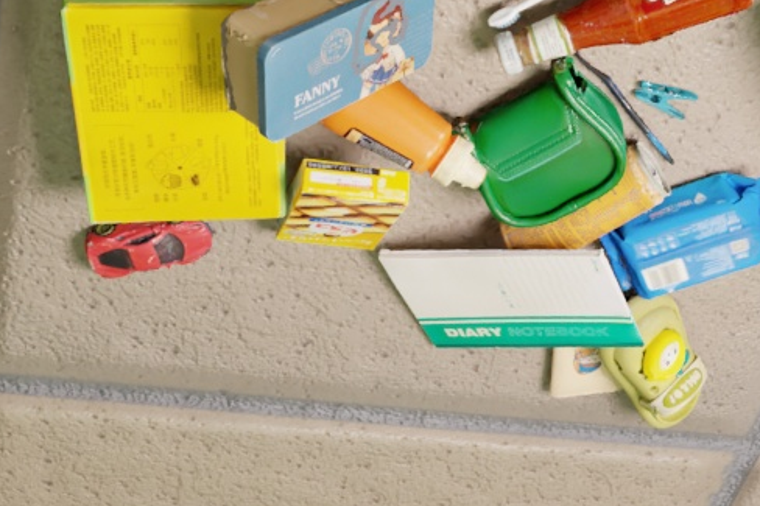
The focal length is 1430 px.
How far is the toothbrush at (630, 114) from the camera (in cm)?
120.9
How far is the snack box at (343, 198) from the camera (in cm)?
118.7
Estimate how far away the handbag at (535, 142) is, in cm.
119.3
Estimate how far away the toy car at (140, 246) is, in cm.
122.9
